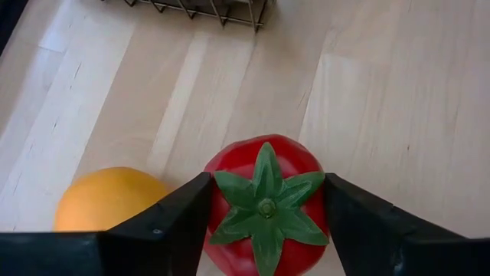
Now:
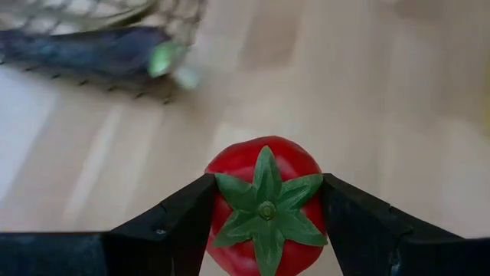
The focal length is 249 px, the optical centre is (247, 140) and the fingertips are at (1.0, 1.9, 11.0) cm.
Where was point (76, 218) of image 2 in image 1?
[163, 165]
